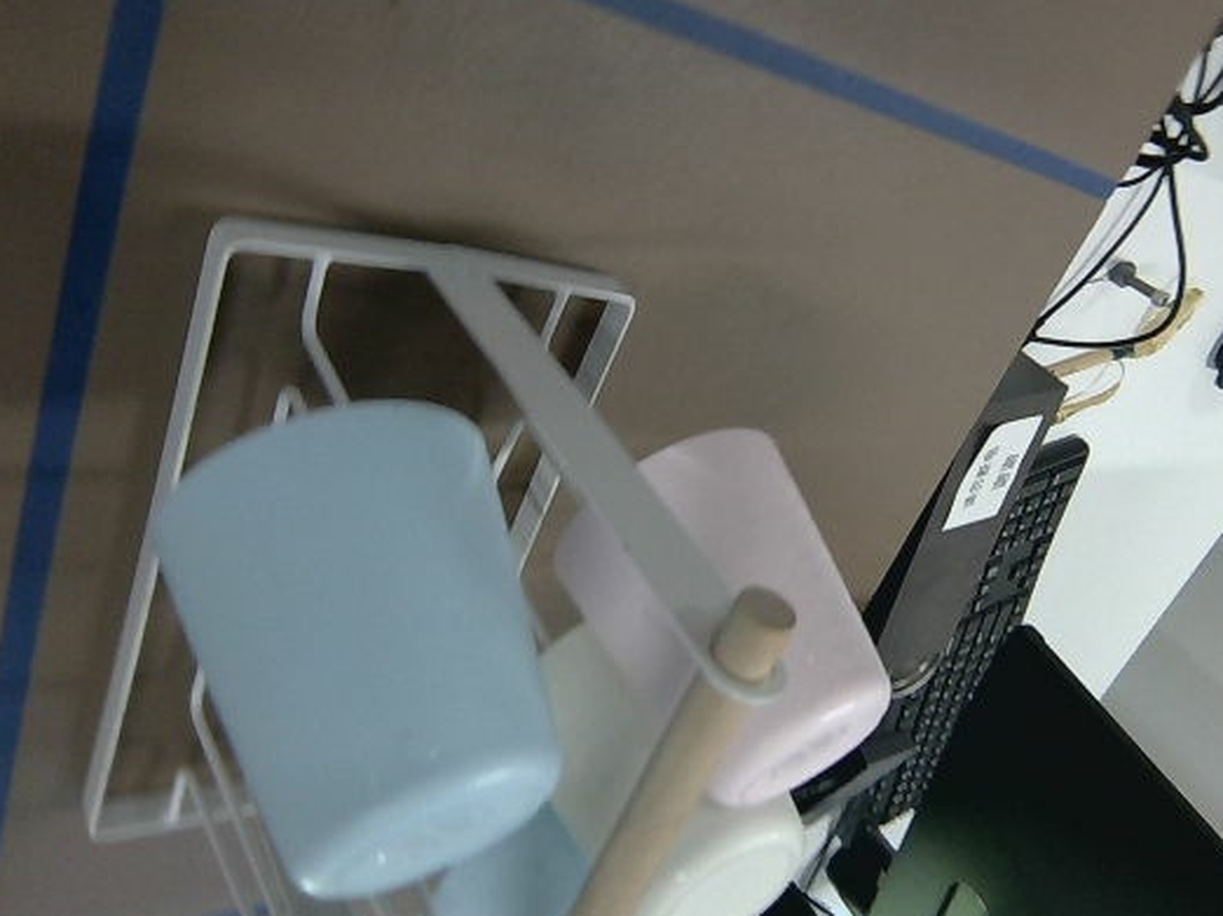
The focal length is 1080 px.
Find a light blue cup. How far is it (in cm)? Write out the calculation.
Location: (333, 549)
Opposite edges: (292, 422), (451, 863)
Apparent span = √((451 − 292)² + (863 − 422)²) = 469 px
Physical span ≈ 10.0 cm
Distance = focal length × physical span / apparent span = 1080 × 10.0 / 469 = 23.0 cm
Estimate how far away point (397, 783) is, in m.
0.20
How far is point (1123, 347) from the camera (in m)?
0.79
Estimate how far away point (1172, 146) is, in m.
0.56
